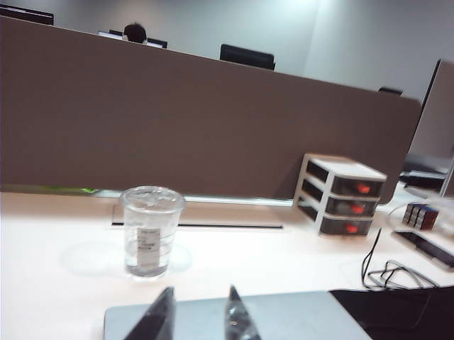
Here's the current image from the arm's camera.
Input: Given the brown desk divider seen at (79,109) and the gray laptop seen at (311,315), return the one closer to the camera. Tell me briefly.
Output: The gray laptop, by the look of it.
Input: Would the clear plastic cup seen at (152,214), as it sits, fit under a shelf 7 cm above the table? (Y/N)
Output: N.
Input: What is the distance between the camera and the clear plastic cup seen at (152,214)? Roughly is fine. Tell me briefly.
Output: The depth is 44 cm.
